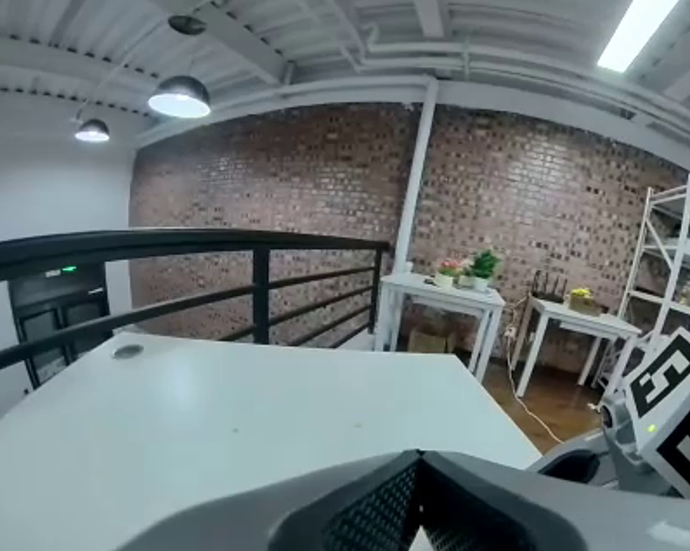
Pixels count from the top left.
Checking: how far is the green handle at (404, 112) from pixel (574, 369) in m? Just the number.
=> not in frame
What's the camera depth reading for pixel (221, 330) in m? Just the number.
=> 3.74
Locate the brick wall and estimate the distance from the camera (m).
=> (300, 174), 2.94 m
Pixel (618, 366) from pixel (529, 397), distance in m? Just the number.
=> 0.77
